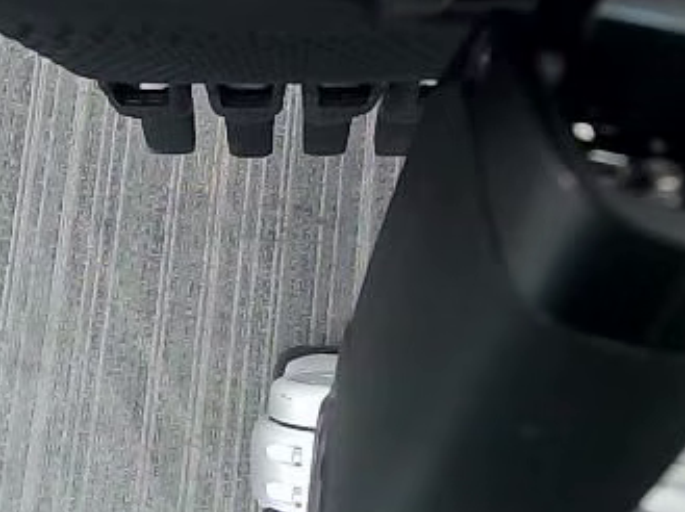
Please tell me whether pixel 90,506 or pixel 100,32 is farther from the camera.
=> pixel 90,506
